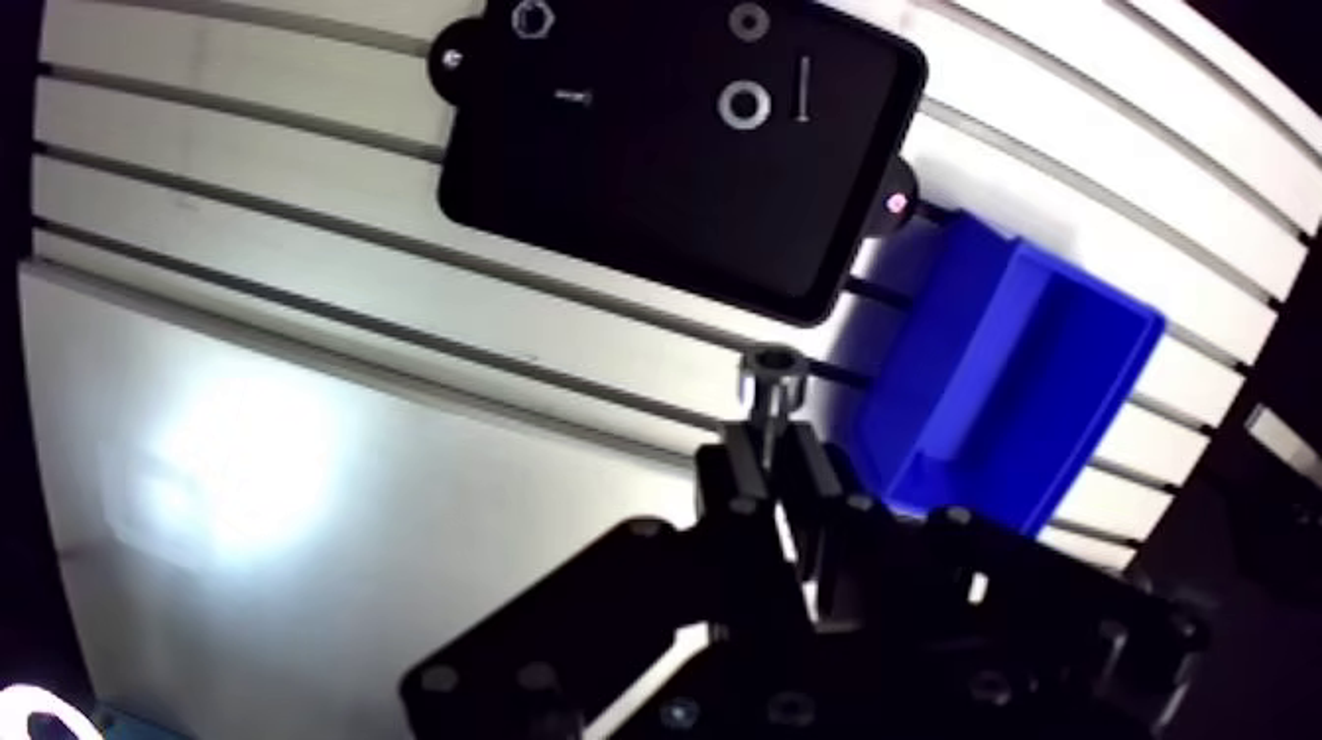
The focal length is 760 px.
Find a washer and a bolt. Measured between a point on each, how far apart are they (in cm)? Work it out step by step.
Washer: at (744, 103), depth ≈ 33.0 cm
Bolt: at (772, 374), depth ≈ 16.1 cm
Gap in the image plane ≈ 12.8 cm
Depth gap = 33.0 − 16.1 = 16.9 cm
Total distance = √(gap in the image plane² + depth gap²) = √(12.8² + 16.9²) = 21.2 cm
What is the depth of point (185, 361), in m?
0.393
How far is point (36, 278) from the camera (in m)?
0.367
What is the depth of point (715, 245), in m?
0.363
